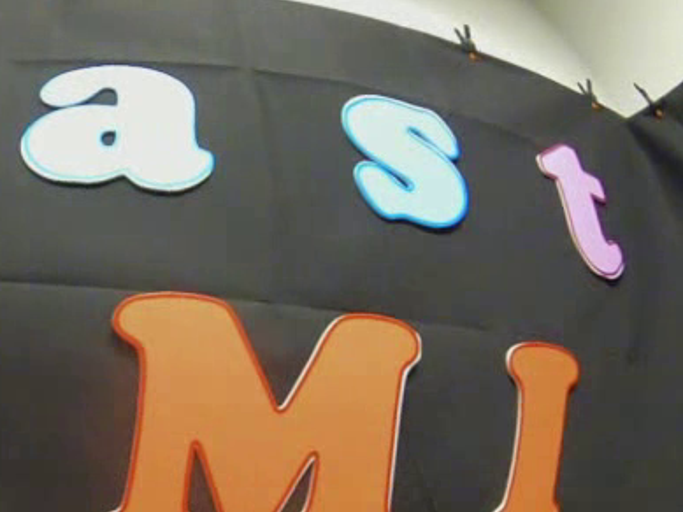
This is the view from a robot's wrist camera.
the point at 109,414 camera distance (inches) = 21.7
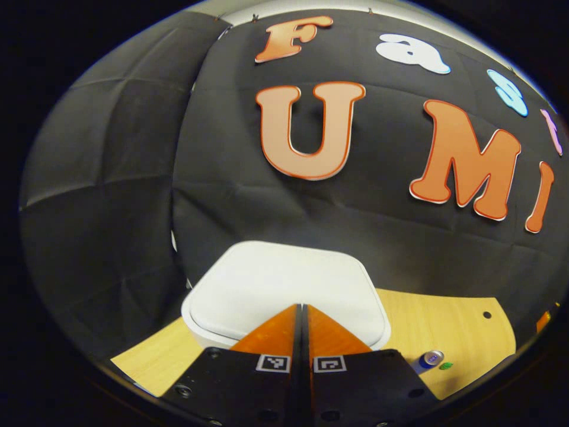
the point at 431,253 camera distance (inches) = 17.8
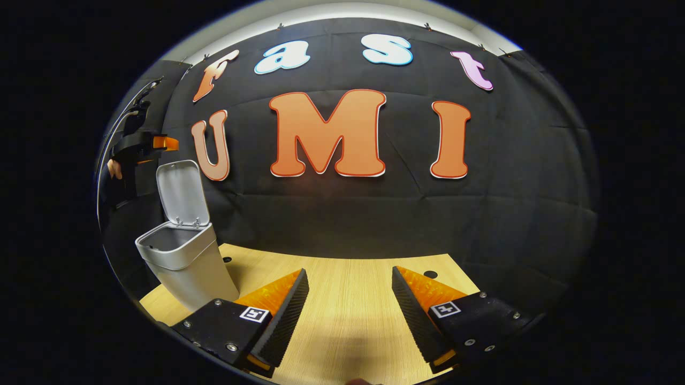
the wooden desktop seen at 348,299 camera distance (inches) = 16.4
